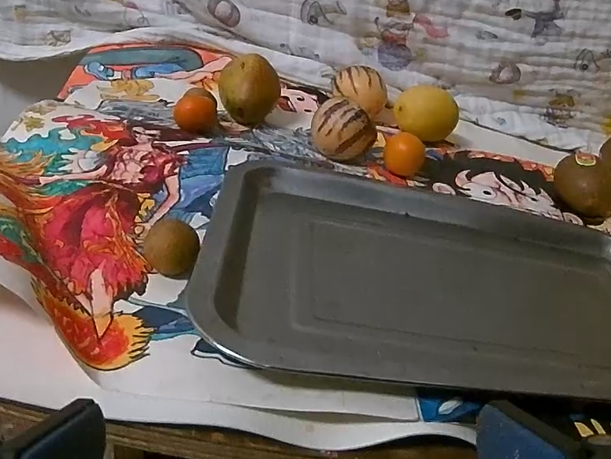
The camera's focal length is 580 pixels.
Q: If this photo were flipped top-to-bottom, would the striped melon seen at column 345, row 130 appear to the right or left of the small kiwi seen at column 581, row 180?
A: left
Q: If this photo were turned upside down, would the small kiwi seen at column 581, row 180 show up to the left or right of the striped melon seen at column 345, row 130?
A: left
